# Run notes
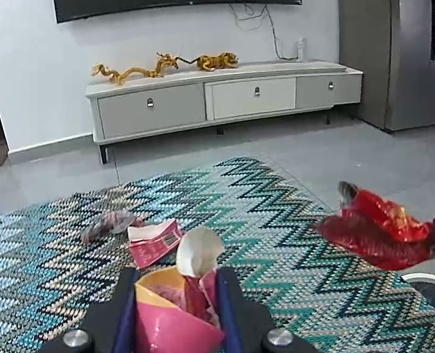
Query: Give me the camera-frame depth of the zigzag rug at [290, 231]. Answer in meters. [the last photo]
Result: 0.43 metres
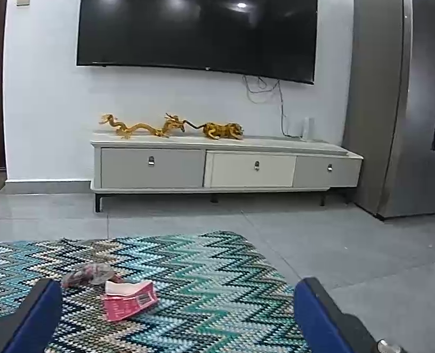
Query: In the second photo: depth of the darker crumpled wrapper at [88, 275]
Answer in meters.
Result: 0.43 metres
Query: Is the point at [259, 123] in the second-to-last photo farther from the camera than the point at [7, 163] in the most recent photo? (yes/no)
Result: yes
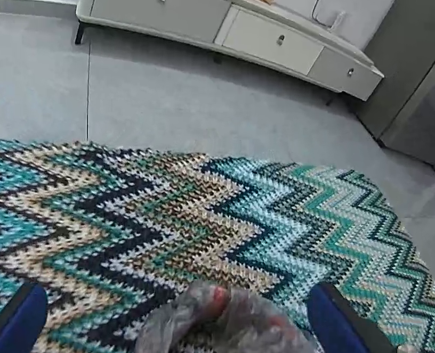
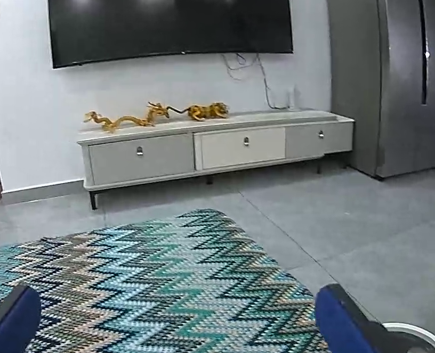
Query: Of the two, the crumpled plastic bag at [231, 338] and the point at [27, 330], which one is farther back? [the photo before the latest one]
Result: the crumpled plastic bag at [231, 338]
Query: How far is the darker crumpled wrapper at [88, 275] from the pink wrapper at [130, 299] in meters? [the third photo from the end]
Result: 0.09 metres
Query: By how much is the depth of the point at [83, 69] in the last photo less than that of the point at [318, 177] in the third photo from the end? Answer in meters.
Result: 0.39 metres
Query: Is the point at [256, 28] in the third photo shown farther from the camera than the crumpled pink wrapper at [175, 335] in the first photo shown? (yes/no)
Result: yes
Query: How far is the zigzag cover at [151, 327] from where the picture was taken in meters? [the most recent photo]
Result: 0.34 metres
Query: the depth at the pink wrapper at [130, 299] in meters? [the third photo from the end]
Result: 0.39 metres
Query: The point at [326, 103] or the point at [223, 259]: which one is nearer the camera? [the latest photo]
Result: the point at [223, 259]
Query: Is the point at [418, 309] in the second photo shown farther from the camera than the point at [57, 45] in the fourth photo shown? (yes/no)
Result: no
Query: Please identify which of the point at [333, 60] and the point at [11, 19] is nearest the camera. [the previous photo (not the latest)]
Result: the point at [11, 19]
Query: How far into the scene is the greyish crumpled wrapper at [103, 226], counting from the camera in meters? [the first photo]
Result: 0.43 metres
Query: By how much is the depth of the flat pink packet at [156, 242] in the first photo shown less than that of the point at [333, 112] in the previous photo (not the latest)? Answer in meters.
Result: 1.59 metres
